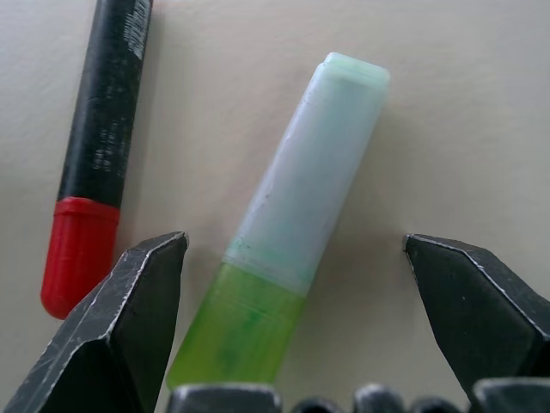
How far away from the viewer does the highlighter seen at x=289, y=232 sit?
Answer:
9.6 cm.
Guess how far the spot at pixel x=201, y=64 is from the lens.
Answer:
12.4 cm.
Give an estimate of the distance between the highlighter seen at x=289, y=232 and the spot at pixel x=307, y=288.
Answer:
1.7 cm.
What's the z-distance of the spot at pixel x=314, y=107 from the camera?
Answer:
10.3 cm.
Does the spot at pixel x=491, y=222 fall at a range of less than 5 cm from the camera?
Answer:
No.
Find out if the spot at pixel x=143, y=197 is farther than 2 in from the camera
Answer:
Yes.
